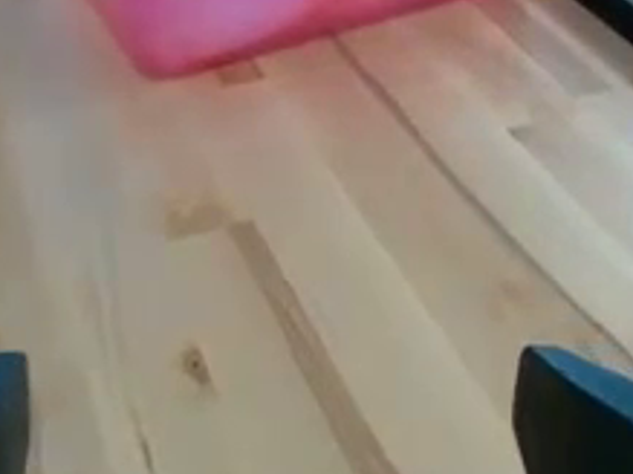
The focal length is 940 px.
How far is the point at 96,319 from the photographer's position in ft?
1.186

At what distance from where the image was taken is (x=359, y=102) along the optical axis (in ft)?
1.528

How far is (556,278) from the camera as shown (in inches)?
15.09

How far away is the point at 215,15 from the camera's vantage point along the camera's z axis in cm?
46.4

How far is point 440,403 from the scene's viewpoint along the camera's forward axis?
1.110 feet

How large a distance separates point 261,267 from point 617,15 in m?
0.254

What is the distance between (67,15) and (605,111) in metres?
0.292

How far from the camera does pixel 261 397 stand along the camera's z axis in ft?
1.108

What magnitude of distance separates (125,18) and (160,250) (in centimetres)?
13.8

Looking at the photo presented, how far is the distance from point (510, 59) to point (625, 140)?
0.080 metres

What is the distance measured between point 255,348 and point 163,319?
0.039 meters

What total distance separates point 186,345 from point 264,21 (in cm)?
19.8

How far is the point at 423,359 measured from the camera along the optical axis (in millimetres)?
352

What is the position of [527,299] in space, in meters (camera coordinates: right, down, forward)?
(0.080, 0.024, 0.375)

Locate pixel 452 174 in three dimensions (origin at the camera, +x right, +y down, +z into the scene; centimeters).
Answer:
(5.9, -2.8, 42.8)

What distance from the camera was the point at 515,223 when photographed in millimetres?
405

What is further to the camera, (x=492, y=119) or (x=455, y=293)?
(x=492, y=119)

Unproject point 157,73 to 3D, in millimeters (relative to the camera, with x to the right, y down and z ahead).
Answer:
(-82, -84, 476)

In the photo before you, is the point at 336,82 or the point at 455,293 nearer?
the point at 455,293

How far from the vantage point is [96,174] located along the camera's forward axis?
1.392 ft
